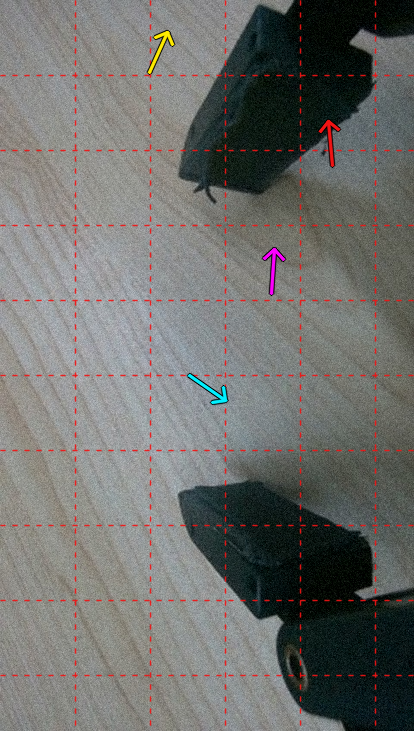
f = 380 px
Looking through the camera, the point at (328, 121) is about 7.0 centimeters away.
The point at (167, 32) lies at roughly 11.3 centimeters from the camera.
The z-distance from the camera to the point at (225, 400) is 10.7 centimeters.
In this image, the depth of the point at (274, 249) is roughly 10.1 centimeters.
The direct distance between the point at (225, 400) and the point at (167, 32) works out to 11.3 centimeters.
